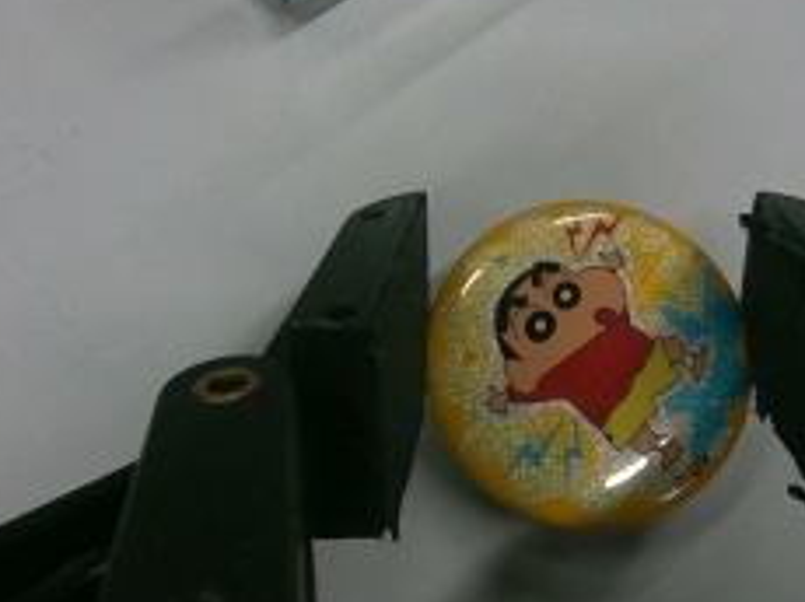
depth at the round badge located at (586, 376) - 8.9 cm
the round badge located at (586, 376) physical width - 3.7 cm
